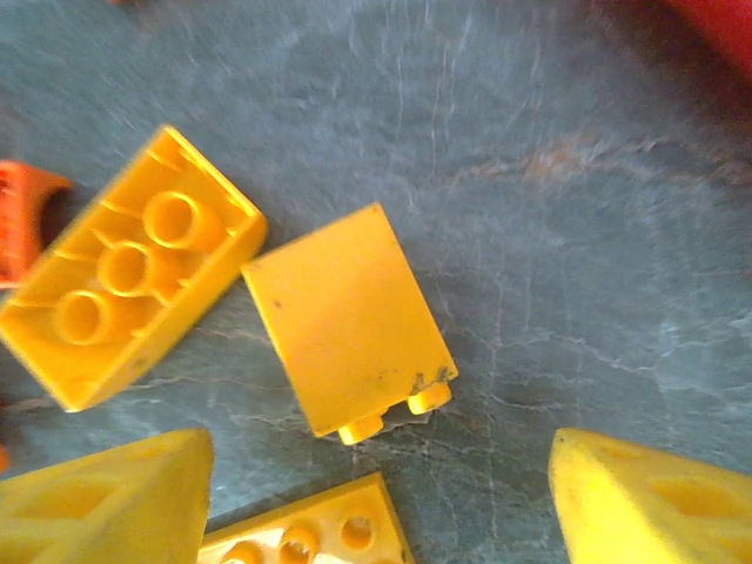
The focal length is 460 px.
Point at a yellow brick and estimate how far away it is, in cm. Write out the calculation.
Position in the image: (353, 317)
Endpoints: (308, 235), (388, 409)
Span in the image = sqrt((388 - 308)^2 + (409 - 235)^2) = 192 px
Actual span: about 3.9 cm
Depth = focal length * actual span / span in the image = 460 * 3.9 / 192 = 9.3 cm
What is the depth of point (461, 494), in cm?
11.9
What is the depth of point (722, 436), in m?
0.11
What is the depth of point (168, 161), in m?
0.11
